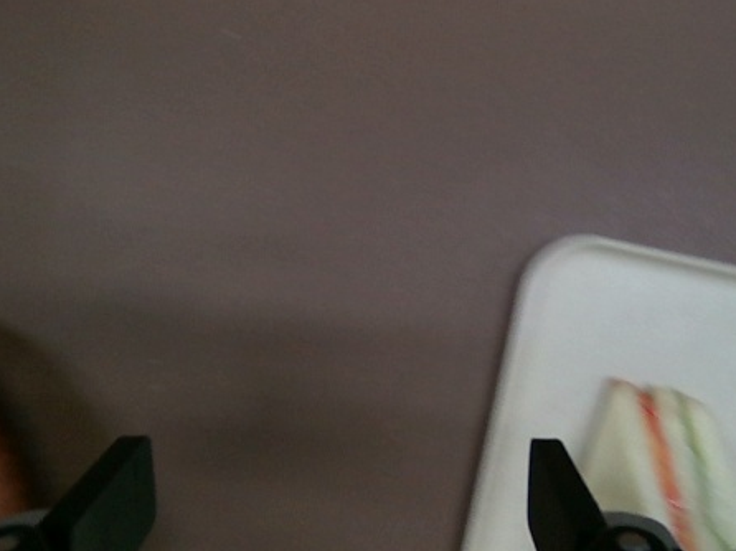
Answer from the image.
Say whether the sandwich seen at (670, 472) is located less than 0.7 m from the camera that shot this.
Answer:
yes
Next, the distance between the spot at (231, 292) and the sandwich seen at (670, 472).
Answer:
My estimate is 0.241 m.
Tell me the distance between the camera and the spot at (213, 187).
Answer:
I'd say 0.346 m.
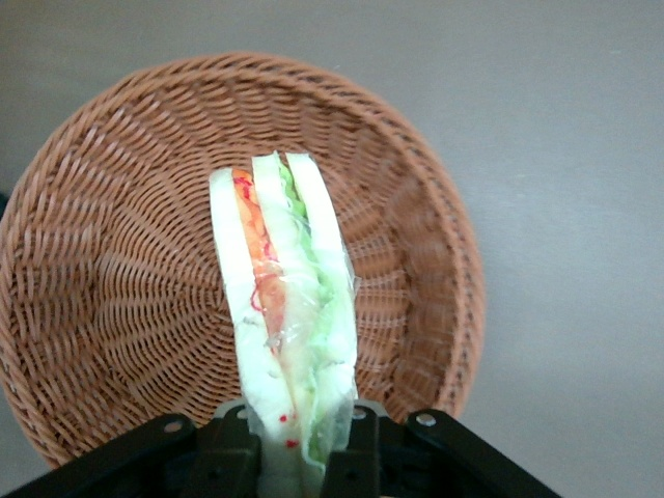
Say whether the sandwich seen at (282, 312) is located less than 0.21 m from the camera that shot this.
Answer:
yes
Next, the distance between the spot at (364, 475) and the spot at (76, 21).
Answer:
My estimate is 0.356 m.
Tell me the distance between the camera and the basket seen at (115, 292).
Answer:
I'd say 0.279 m.
